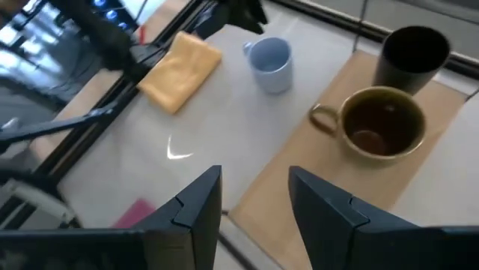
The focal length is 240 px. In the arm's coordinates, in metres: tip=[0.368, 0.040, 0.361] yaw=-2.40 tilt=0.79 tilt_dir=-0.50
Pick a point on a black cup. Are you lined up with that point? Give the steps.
Black cup: pixel (416, 48)
Spot straight below the gripper: (310, 219)
Offset right in the picture ≈ 0.176 m
Offset up in the picture ≈ 0.216 m
Picture right, in the arm's axes = (cos(yaw), sin(yaw)) = (cos(-2.40), sin(-2.40)) = (-0.737, -0.675)
Picture up, in the arm's axes = (-sin(yaw), cos(yaw)) = (0.675, -0.737)
Move = offset right * picture right + offset up * picture up = 0.176 * (-0.737, -0.675) + 0.216 * (0.675, -0.737) = (0.016, -0.278) m
New position = tip + move = (0.368, 0.040) + (0.016, -0.278) = (0.384, -0.238) m
Length of the move = sqrt(0.016^2 + (-0.278)^2) = 0.278 m
Lined up (within 0.02 m)? 0.278 >= 0.02, so no
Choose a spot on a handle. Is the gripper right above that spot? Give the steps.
Handle: pixel (319, 109)
Spot straight below the gripper: (310, 219)
Offset right in the picture ≈ 0.036 m
Offset up in the picture ≈ 0.145 m
Picture right, in the arm's axes = (cos(yaw), sin(yaw)) = (cos(-2.40), sin(-2.40)) = (-0.737, -0.675)
Picture up, in the arm's axes = (-sin(yaw), cos(yaw)) = (0.675, -0.737)
Move = offset right * picture right + offset up * picture up = 0.036 * (-0.737, -0.675) + 0.145 * (0.675, -0.737) = (0.071, -0.131) m
New position = tip + move = (0.368, 0.040) + (0.071, -0.131) = (0.439, -0.091) m
Length of the move = sqrt(0.071^2 + (-0.131)^2) = 0.149 m
Lined up (within 0.02 m)? 0.149 >= 0.02, so no
